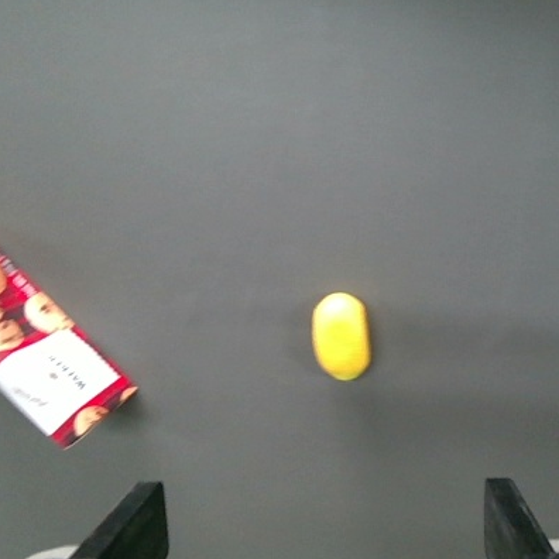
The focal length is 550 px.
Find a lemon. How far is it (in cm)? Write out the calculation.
Position in the image: (342, 335)
Edges: (341, 292), (341, 380)
Size in pixels = 380 − 292 = 88 px
Physical size ≈ 8.8 cm
Depth = focal length × physical size ÷ size in pixels = 550 × 8.8 ÷ 88 = 55.0 cm
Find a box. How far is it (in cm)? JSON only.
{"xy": [19, 331], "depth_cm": 50.3}
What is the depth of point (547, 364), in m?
0.552
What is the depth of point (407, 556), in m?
0.601
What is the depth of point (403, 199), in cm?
51.8
